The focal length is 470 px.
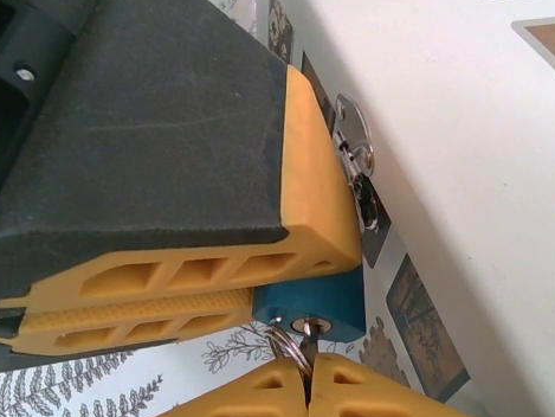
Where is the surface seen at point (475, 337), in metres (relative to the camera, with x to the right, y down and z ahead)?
(0.031, 0.020, 0.070)

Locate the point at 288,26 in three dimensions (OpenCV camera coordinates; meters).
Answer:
(0.003, -0.054, 0.138)

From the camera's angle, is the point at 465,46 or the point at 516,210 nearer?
the point at 516,210

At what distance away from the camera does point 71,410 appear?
167 mm

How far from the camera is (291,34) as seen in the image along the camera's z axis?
5.37 inches

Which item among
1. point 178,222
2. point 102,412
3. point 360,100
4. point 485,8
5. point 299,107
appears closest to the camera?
point 178,222

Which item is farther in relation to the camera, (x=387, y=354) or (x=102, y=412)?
(x=102, y=412)

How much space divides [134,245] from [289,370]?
42 millimetres

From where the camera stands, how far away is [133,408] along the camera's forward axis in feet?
0.542

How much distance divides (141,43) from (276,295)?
0.163 ft

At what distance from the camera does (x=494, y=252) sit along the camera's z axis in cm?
7.1

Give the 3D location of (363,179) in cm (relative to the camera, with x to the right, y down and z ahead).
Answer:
(1.9, -0.6, 9.9)

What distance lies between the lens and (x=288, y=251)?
73 millimetres

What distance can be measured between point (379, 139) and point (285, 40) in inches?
2.64

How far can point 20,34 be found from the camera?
63 mm

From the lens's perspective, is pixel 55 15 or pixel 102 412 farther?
pixel 102 412

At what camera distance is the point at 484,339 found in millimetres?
68

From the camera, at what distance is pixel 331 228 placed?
0.075 meters

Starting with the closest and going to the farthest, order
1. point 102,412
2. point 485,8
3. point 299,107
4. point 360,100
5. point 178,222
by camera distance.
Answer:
point 178,222 → point 299,107 → point 360,100 → point 485,8 → point 102,412

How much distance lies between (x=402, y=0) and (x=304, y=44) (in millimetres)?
28

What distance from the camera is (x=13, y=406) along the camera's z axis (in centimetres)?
16.9
